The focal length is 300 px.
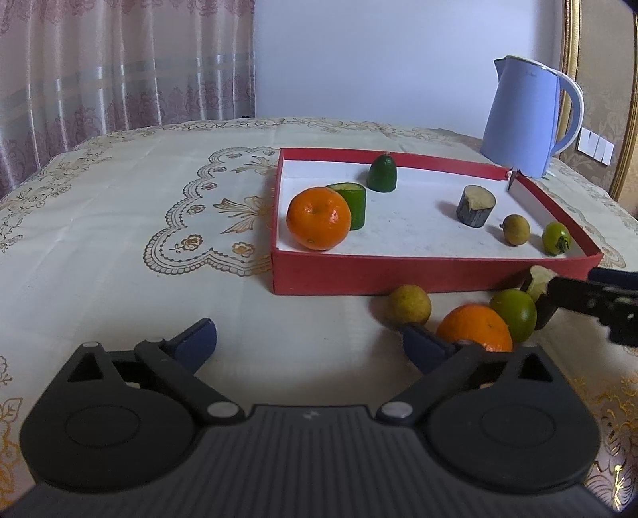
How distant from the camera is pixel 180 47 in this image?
0.751m

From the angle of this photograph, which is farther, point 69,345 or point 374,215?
point 374,215

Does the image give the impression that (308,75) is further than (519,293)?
Yes

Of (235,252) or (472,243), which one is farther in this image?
(472,243)

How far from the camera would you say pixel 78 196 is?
28.2 cm

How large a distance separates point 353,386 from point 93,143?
2.132ft

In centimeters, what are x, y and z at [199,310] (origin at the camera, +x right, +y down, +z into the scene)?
(-6.6, 3.4, 16.5)

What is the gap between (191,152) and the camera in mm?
394

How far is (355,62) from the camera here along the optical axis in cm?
96.8

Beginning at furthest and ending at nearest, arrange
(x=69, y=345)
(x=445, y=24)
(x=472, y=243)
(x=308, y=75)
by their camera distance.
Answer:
1. (x=308, y=75)
2. (x=445, y=24)
3. (x=472, y=243)
4. (x=69, y=345)

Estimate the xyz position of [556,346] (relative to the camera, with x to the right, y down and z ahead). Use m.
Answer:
(0.168, 0.065, 0.144)

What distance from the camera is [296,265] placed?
16.3 cm

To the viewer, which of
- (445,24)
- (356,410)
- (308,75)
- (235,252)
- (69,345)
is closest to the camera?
(356,410)

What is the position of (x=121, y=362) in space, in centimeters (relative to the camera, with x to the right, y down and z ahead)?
(-6.3, 3.6, 7.9)

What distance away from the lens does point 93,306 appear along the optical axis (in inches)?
6.17

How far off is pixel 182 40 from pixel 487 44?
107.1 centimetres

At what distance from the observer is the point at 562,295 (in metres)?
0.118

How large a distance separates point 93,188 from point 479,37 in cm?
119.8

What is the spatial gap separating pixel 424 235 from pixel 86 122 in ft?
2.823

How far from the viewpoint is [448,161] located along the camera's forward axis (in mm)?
317

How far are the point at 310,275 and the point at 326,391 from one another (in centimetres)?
6.6

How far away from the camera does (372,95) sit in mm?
1025

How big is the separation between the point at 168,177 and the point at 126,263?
165 millimetres
